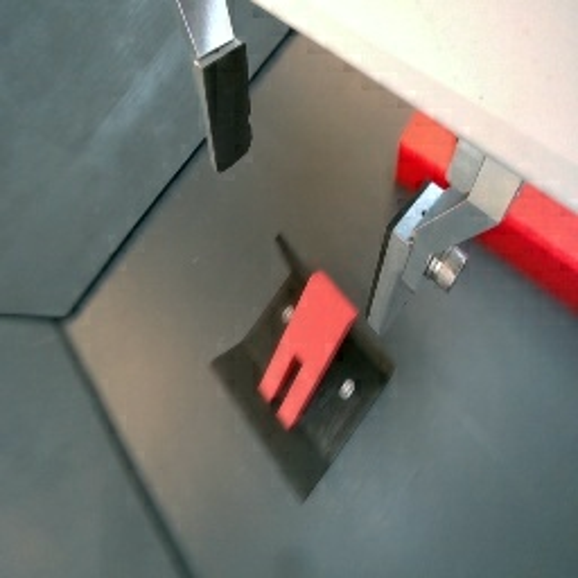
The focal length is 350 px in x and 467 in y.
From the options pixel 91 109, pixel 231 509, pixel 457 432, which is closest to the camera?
pixel 457 432

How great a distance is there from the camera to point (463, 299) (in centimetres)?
31.5

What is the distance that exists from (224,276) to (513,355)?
10.79 inches

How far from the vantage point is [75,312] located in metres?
0.41

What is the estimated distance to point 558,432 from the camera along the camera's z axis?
0.28 meters

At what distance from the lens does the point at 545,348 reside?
29.3 centimetres

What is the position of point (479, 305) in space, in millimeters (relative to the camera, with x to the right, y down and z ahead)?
(175, 11, 311)

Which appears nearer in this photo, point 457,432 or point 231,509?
point 457,432

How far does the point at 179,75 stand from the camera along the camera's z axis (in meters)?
0.39

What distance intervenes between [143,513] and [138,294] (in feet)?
0.56

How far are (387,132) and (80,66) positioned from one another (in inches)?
12.65

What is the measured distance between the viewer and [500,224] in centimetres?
28.5

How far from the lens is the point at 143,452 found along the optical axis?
0.35m

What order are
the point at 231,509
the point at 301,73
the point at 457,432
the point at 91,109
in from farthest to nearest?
the point at 301,73
the point at 91,109
the point at 231,509
the point at 457,432

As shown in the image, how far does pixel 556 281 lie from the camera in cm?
28.3

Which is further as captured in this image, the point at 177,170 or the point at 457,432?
the point at 177,170

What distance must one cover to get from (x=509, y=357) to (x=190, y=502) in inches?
11.92

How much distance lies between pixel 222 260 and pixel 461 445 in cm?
26.1

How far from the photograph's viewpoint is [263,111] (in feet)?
1.33

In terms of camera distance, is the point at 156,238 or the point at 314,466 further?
the point at 156,238

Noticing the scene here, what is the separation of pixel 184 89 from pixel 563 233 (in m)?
0.37

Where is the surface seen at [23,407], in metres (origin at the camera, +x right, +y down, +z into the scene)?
(-0.256, 0.088, 0.345)

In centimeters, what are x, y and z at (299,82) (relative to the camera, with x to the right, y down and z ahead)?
(1.9, -17.8, 40.3)
